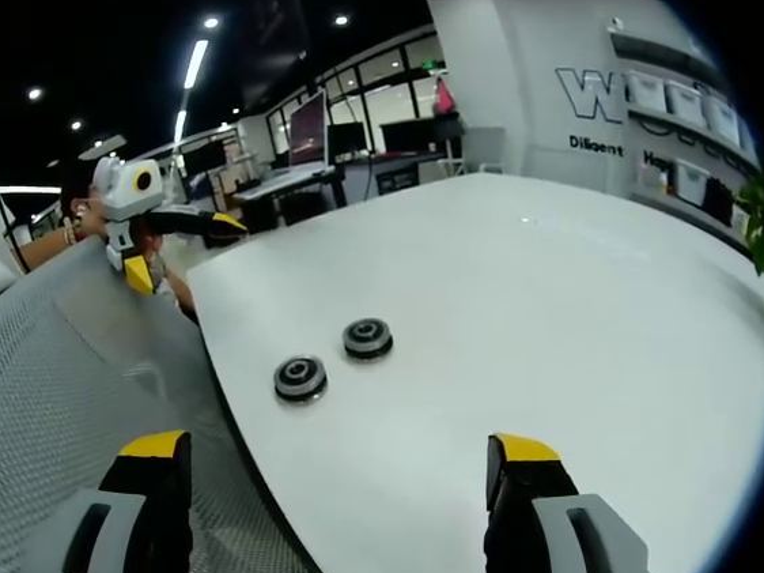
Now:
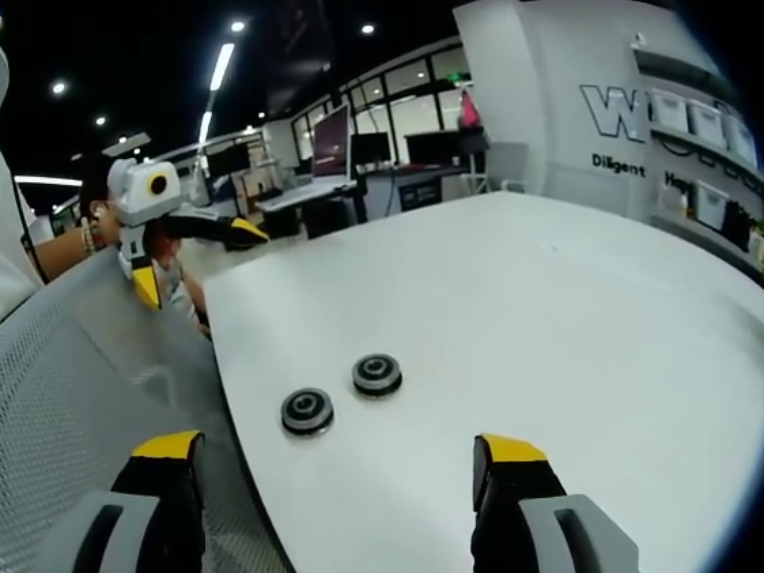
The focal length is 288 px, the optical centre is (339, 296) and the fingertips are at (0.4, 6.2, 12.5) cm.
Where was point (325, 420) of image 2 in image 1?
[318, 385]
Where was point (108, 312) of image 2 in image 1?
[96, 301]
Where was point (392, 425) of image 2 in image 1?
[385, 388]
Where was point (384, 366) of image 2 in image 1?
[374, 329]
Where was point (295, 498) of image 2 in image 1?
[294, 467]
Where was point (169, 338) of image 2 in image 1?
[161, 330]
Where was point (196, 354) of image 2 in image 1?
[186, 343]
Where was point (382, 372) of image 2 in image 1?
[373, 334]
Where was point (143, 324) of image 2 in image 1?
[134, 315]
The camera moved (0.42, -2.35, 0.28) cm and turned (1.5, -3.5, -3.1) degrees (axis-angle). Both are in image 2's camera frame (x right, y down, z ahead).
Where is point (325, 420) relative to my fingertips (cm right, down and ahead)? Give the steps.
Same point in image 1: (318, 385)
Lens distortion: too large to triangulate
Depth by eye ~ 20.6 cm
Right of the camera ~ -1.1 cm
Down from the camera ~ 9.4 cm
From the fingertips = (right, down, depth) - fingertips = (-1.1, 9.4, 20.6) - (0.4, 6.2, 12.5) = (-1.5, 3.2, 8.1) cm
If I closed now, would that point be between the fingertips? no
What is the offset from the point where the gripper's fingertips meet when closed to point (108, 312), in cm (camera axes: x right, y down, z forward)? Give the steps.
Same point in image 1: (96, 301)
Lens distortion: too large to triangulate
Depth by eye ~ 21.9 cm
Right of the camera ~ -23.0 cm
Down from the camera ~ 1.5 cm
From the fingertips = (right, down, depth) - fingertips = (-23.0, 1.5, 21.9) - (0.4, 6.2, 12.5) = (-23.4, -4.7, 9.4) cm
If I closed now, would that point be between the fingertips? no
